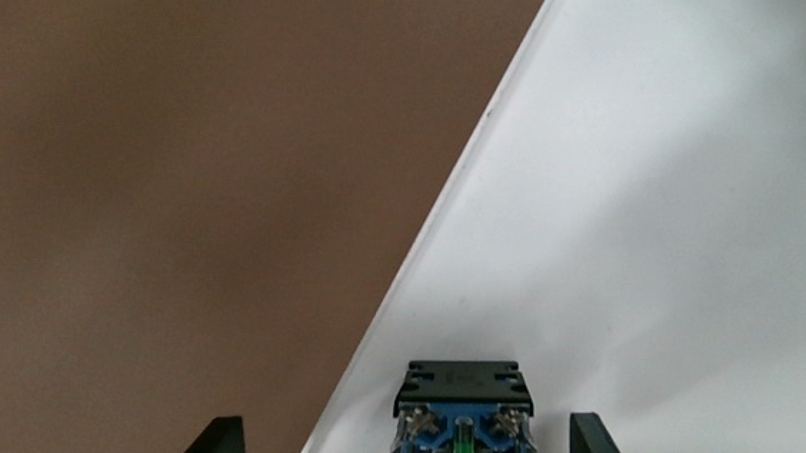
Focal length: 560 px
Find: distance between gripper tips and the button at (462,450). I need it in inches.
about 0.9 inches
